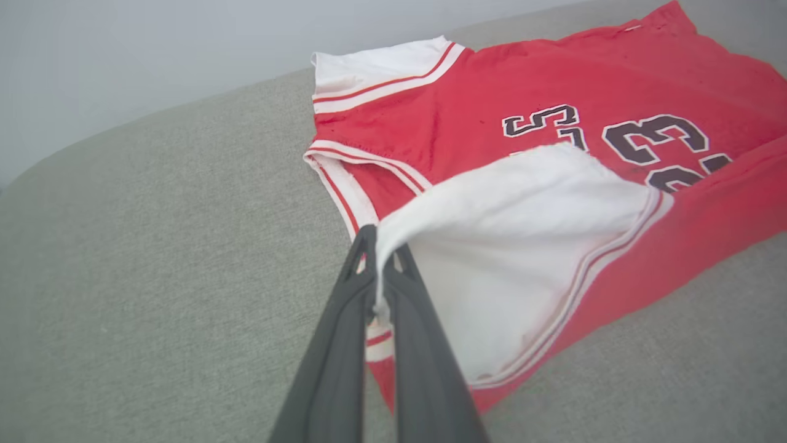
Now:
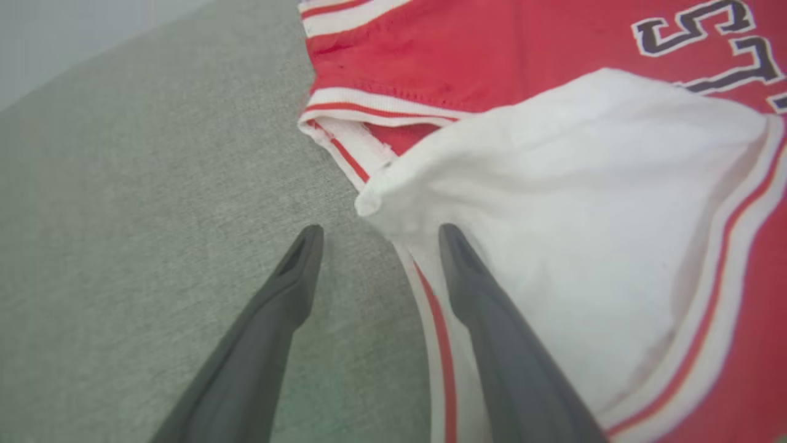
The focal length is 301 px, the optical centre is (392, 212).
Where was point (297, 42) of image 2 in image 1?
[308, 115]
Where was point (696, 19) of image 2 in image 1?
[543, 117]
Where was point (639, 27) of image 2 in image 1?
[506, 120]
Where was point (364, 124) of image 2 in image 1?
[339, 161]
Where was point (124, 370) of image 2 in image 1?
[177, 287]
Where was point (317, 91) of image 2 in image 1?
[316, 141]
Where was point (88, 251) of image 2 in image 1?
[161, 223]
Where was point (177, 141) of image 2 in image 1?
[227, 165]
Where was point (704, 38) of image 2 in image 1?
[543, 127]
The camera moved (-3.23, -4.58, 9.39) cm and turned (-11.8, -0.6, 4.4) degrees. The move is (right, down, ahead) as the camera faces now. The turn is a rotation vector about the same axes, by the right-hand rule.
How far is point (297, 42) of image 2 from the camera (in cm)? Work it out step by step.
In image 1: (308, 115)
Lens distortion: small
With the camera's turn undone = (308, 115) rotated by (11.8, 0.6, -4.4) degrees = (293, 49)
Parallax in y = 49 − 42 = 7 px, too small to triangulate
Depth by eye ≈ 18.0 cm
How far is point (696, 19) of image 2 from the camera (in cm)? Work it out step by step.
In image 1: (543, 117)
Lens distortion: too large to triangulate
Depth by eye ≈ 14.5 cm
